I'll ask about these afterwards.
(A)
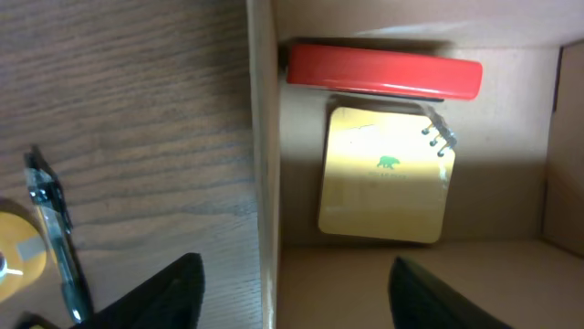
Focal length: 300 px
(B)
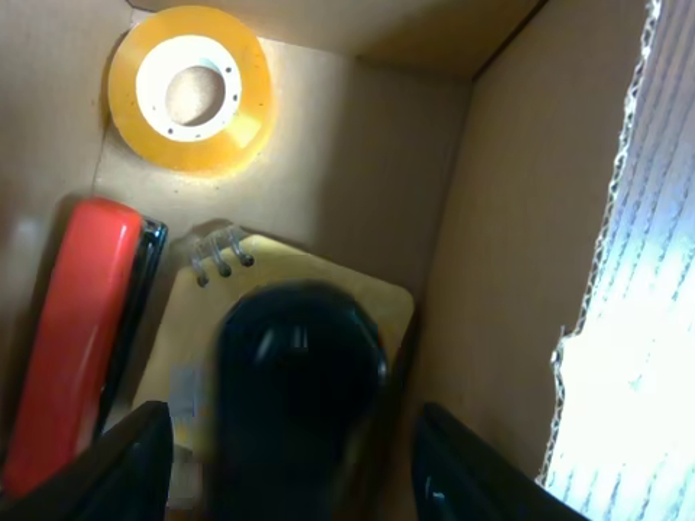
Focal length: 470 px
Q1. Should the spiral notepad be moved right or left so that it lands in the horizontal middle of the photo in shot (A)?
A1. left

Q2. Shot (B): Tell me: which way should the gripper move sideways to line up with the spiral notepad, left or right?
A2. left

